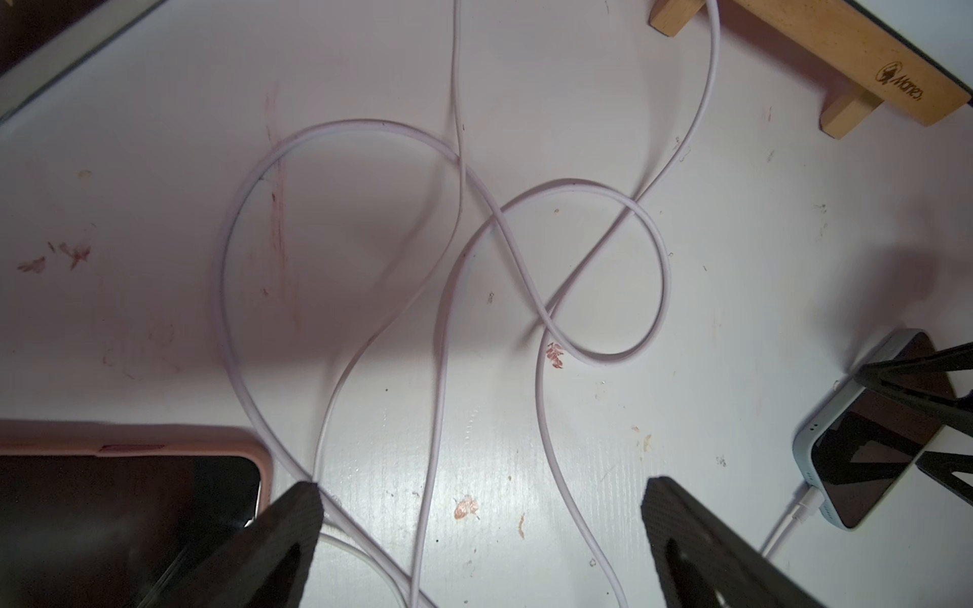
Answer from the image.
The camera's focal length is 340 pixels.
(1) Tell me the sideways offset of the phone @ [866, 435] relative to the end effector. Give it in cm.
Solution: Probably 27.6 cm right.
(2) What advance is still needed to bring the fingertips level with the phone @ [866, 435] in cm?
Solution: 11.4 cm ahead.
